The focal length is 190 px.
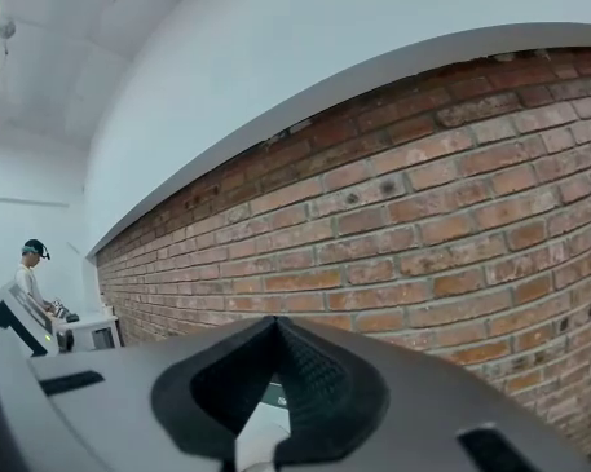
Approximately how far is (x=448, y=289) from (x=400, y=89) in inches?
18.76

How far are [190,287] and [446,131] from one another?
0.98 metres

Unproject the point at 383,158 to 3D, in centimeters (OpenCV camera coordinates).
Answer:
(20.8, -17.8, 42.2)

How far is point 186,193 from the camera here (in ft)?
2.47

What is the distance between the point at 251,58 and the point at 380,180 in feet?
1.58

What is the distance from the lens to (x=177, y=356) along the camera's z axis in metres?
0.06

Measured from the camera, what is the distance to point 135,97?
0.86m

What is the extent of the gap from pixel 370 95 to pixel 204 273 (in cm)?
79.1

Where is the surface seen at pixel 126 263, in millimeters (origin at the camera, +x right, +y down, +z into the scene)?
(-1232, 222, 1135)

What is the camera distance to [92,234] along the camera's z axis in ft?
4.34

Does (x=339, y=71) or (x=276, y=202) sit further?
(x=276, y=202)

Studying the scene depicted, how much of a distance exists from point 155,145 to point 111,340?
195.7 cm

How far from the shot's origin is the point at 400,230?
412 millimetres

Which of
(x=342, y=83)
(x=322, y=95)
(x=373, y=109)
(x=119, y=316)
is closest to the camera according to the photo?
(x=342, y=83)

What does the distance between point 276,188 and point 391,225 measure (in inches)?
12.65

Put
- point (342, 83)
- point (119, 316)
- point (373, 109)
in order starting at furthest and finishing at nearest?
1. point (119, 316)
2. point (373, 109)
3. point (342, 83)

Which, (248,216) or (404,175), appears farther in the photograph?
(248,216)

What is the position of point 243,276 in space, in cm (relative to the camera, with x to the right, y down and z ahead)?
(-16.4, 13.0, 60.7)

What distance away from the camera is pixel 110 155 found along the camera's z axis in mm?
1044

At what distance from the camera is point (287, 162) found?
531mm

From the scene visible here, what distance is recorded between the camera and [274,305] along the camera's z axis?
55.7cm

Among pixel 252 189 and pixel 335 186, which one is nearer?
pixel 335 186

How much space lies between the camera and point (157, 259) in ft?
2.89
